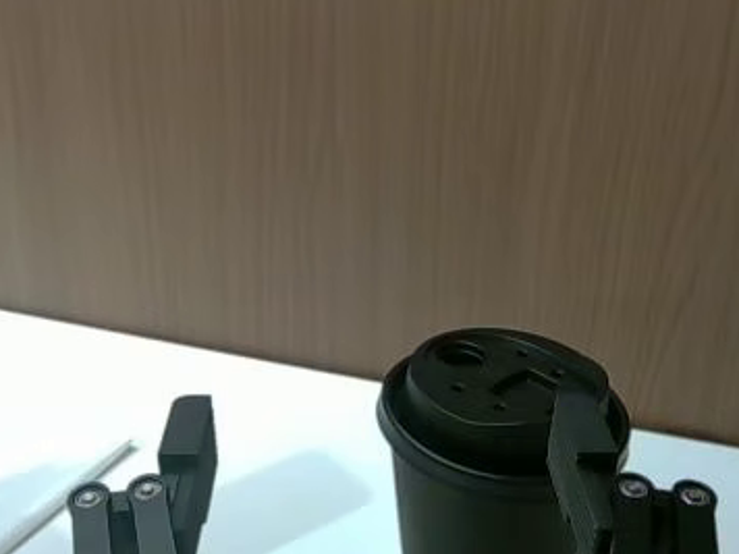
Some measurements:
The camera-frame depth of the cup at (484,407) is 28.1 centimetres.
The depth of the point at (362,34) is 41.7 centimetres.
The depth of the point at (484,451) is 27.3 centimetres.
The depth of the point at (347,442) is 44.1 centimetres.
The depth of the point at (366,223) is 46.1 centimetres.
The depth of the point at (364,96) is 43.1 centimetres.
